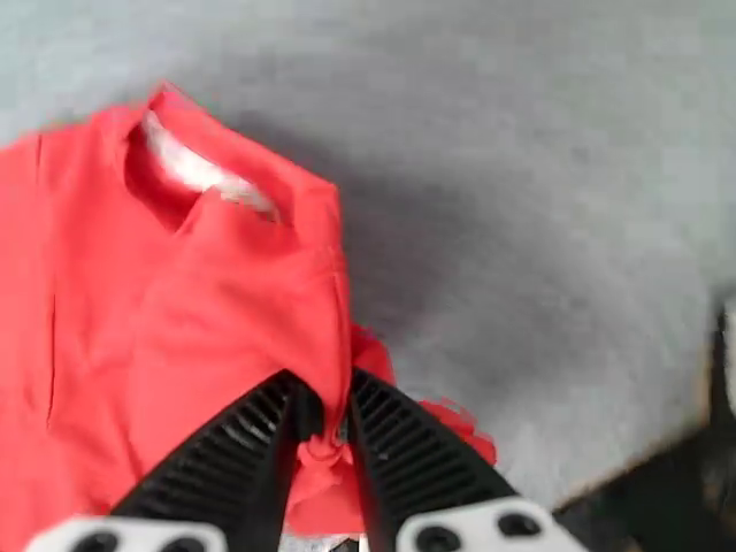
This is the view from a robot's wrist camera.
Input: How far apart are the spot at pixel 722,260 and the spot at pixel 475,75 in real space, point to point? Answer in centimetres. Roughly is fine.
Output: 14 cm
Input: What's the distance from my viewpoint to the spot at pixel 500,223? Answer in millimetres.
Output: 242 mm
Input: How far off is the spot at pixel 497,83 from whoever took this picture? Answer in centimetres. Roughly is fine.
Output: 23 cm
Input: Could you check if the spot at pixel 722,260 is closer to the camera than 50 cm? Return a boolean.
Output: True
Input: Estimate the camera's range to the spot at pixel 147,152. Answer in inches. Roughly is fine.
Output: 8 in
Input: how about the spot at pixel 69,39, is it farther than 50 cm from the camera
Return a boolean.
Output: False
